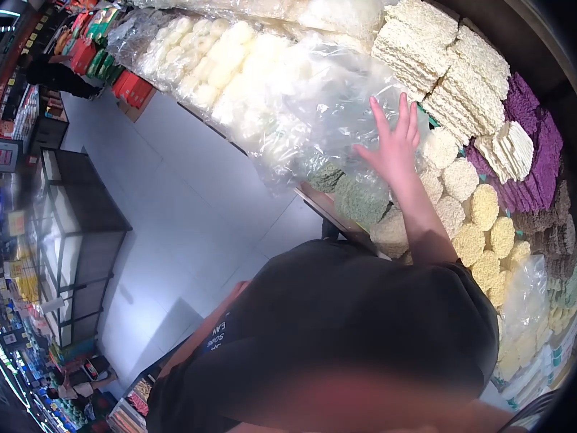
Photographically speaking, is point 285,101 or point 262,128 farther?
point 262,128

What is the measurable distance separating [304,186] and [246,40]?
1.892 feet

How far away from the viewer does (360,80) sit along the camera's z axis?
1.289 feet

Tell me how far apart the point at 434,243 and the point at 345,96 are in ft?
1.128

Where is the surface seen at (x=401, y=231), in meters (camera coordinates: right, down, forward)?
(0.287, 0.038, 0.508)

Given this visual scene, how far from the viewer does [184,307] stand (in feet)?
5.196

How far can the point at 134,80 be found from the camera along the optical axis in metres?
1.363

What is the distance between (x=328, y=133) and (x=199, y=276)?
1.510m

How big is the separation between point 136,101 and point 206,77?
147.1cm

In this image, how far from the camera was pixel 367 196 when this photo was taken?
1.628ft

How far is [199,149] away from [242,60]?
1.135m

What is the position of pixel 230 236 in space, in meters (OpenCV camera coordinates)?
(-0.416, 0.144, 1.555)

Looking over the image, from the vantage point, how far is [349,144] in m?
0.483

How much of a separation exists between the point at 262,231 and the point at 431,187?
3.883 feet

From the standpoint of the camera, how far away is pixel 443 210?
0.455 metres

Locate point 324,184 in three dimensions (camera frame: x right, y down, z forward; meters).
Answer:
(0.097, -0.085, 0.591)

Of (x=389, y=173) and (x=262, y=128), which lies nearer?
(x=389, y=173)

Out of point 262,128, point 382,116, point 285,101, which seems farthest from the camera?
point 262,128

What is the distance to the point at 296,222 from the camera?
144.0 cm

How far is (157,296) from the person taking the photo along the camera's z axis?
5.561 feet

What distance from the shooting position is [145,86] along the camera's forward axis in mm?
1430

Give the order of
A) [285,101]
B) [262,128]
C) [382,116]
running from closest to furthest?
[382,116]
[285,101]
[262,128]
